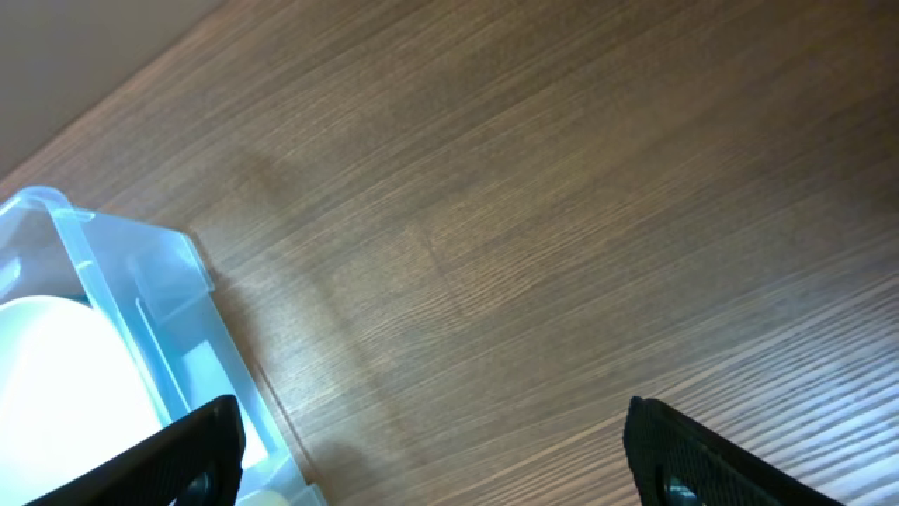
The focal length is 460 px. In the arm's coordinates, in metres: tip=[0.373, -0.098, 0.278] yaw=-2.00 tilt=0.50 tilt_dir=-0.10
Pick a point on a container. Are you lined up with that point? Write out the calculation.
Container: at (86, 257)
Going straight down, the gripper lands at: (506, 309)
Error right in the picture ~ -0.280 m
Error up in the picture ~ 0.038 m
Picture right, in the arm's axes = (cos(yaw), sin(yaw)) = (cos(-2.00), sin(-2.00)) = (-0.416, -0.909)
Picture up, in the arm's axes = (-sin(yaw), cos(yaw)) = (0.909, -0.416)
Move = error right * picture right + error up * picture up = -0.280 * (-0.416, -0.909) + 0.038 * (0.909, -0.416) = (0.151, 0.239) m
Goal = tip + move = (0.373, -0.098) + (0.151, 0.239) = (0.524, 0.141) m
Distance to move = sqrt(0.151**2 + 0.239**2) = 0.283 m
Lined up (within 0.02 m)? 0.283 >= 0.02, so no
